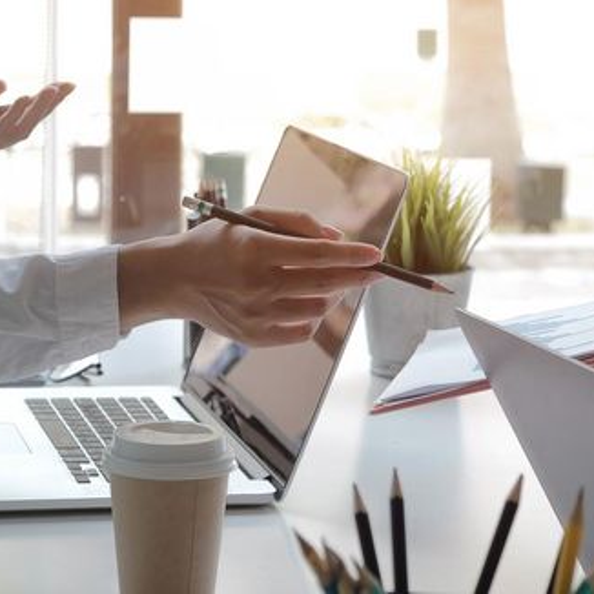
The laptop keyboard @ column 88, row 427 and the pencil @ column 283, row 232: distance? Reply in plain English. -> Taking depth into account, the laptop keyboard @ column 88, row 427 and the pencil @ column 283, row 232 are 0.9 ft apart.
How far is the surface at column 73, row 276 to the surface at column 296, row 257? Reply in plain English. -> The real-world distance between the surface at column 73, row 276 and the surface at column 296, row 257 is approximately 0.6 ft.
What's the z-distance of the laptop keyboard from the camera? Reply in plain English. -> The laptop keyboard is at a depth of 5.7 ft.
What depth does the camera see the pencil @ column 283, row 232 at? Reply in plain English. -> From the lens, the pencil @ column 283, row 232 is about 5.1 ft away.
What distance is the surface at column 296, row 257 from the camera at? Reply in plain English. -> The z-distance from the camera to the surface at column 296, row 257 is 5.0 ft.
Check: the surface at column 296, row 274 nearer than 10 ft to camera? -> yes
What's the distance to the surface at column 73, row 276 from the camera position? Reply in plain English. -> The surface at column 73, row 276 sits 5.2 ft from the camera.
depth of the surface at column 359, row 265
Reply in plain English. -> The estimated depth of the surface at column 359, row 265 from the camera is 5.0 ft.
